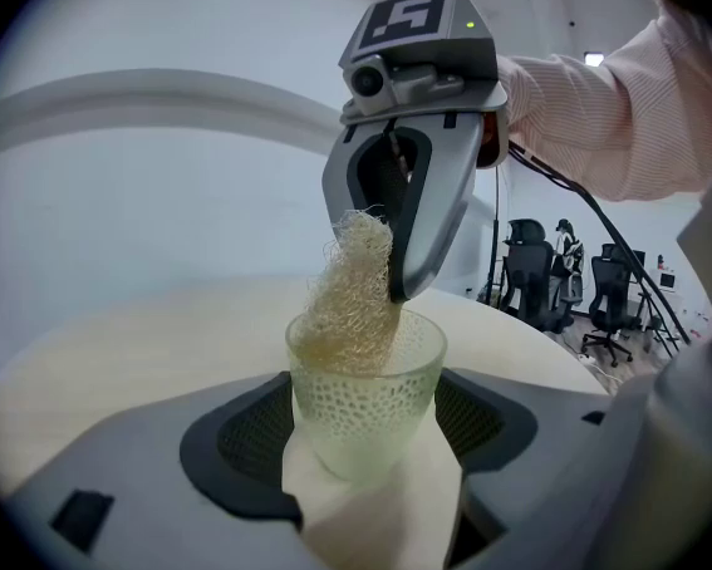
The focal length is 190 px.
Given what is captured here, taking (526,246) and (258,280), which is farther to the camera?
(526,246)

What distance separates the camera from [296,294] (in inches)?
19.31

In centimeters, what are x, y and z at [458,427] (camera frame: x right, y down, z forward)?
(4.1, 6.0, 6.2)

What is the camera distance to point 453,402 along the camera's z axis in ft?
0.217

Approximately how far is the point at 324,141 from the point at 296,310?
0.790 meters

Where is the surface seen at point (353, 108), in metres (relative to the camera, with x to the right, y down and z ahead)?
(-0.004, -0.111, 0.093)

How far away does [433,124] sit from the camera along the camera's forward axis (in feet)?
0.233

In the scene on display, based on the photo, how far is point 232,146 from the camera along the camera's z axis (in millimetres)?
535

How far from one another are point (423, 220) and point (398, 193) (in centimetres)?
5.2

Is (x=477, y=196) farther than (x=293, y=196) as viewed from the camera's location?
Yes

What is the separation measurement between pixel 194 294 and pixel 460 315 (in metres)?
0.642

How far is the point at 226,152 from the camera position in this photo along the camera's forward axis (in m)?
0.529

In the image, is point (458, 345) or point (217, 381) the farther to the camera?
point (458, 345)

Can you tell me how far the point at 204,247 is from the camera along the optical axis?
55.3 cm

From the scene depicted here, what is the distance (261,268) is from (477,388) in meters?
0.758

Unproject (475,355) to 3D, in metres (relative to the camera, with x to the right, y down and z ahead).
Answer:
(0.169, 0.104, 0.233)

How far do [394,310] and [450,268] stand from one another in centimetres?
173.6

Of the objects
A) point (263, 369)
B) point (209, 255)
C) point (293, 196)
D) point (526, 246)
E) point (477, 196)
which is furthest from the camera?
point (477, 196)

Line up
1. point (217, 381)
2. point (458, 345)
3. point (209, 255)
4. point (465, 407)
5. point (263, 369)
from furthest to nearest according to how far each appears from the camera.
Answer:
point (209, 255) > point (458, 345) > point (263, 369) > point (217, 381) > point (465, 407)

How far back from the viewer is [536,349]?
22.5cm

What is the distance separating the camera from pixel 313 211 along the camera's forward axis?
0.778m

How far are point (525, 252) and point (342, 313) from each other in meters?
1.552

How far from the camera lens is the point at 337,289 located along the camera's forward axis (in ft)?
0.220
